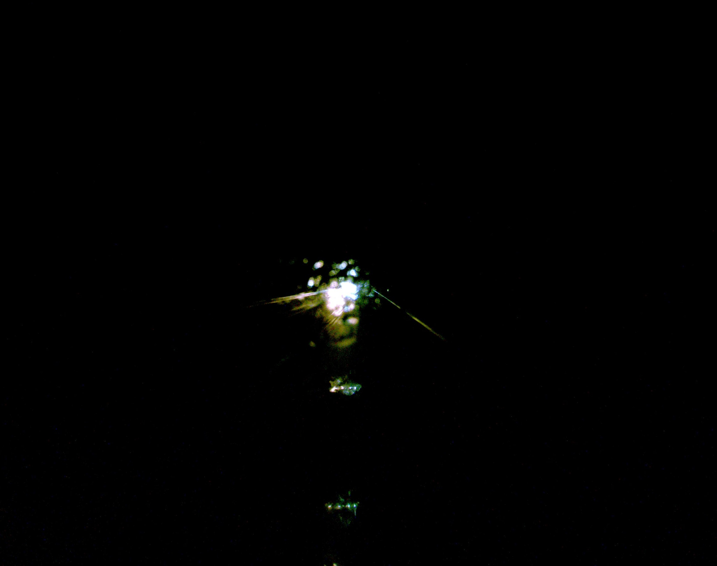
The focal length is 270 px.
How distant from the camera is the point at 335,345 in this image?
6.79 m

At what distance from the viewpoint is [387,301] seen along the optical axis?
22619 millimetres

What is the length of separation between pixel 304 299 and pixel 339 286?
34.7 ft

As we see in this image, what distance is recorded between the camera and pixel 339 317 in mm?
12562

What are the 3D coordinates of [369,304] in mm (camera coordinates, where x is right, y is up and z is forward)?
(431, -1663, 19163)

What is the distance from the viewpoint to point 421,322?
10.2m

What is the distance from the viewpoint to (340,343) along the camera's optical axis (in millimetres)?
7001

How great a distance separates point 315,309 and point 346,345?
31.9 feet

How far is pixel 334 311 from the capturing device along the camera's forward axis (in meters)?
15.2

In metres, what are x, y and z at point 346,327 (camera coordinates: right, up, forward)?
(-0.58, -1.58, 9.29)

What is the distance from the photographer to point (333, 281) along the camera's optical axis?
35.7 m

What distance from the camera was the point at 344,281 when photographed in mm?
35934

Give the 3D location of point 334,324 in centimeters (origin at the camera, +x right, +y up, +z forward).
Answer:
(-108, -160, 1002)

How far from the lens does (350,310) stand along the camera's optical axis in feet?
51.8
